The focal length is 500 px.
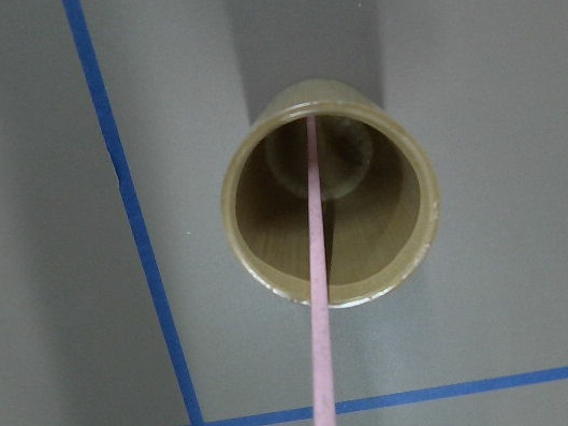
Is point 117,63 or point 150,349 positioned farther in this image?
point 150,349

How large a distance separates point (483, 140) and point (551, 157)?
1.71 inches

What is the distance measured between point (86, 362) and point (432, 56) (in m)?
0.312

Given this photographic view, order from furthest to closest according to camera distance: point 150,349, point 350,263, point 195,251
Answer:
point 150,349 → point 195,251 → point 350,263

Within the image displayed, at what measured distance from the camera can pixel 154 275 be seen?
0.337 m

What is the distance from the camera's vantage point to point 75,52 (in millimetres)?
293

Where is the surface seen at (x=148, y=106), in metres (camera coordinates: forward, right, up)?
(0.302, -0.083, 0.065)

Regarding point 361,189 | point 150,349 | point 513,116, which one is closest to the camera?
point 361,189

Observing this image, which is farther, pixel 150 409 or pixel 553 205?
pixel 150 409

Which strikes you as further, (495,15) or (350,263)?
(495,15)

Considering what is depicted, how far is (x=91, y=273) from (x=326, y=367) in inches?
9.24

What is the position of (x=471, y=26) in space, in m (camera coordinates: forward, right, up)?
(0.280, 0.108, 0.107)

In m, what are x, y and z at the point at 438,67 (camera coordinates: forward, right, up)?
(0.288, 0.091, 0.086)

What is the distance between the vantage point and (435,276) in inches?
13.02

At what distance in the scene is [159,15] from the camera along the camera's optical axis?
28.4 centimetres

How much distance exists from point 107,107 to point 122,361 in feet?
0.591

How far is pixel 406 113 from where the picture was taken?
29.7 cm

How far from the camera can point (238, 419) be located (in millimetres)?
373

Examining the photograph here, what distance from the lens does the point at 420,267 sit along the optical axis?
0.329m

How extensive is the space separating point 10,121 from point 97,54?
7.2 centimetres

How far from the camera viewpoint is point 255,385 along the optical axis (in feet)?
1.191

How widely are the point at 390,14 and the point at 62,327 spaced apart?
0.300 m

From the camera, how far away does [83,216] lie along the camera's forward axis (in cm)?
32.6
